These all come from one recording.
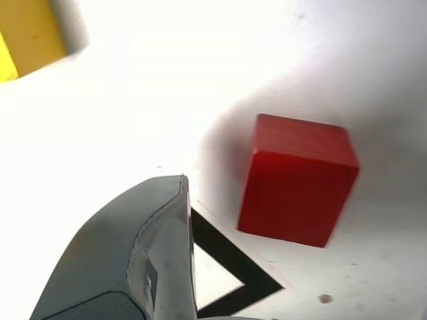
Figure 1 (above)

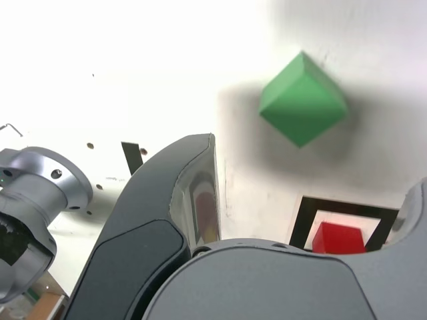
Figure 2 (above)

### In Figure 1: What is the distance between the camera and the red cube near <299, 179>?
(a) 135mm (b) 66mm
a

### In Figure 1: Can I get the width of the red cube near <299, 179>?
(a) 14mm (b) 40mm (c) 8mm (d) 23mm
b

